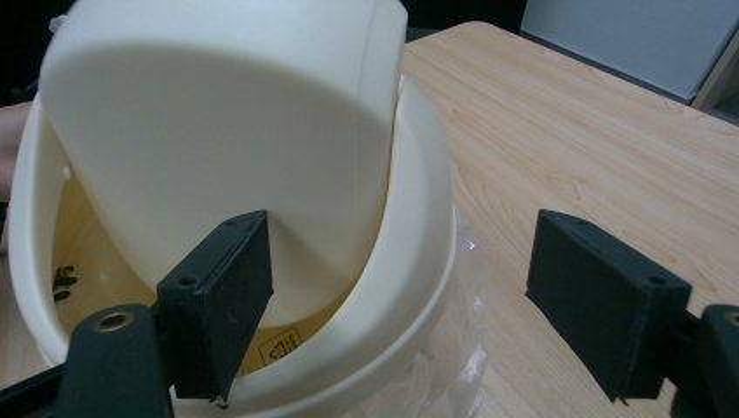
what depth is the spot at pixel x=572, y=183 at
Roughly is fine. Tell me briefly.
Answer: The spot at pixel x=572, y=183 sits about 310 mm away.
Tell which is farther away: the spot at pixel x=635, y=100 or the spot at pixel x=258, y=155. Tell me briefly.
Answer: I think the spot at pixel x=635, y=100.
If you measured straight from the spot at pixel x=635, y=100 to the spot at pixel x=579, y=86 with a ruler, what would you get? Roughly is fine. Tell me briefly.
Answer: Looks like 55 mm.
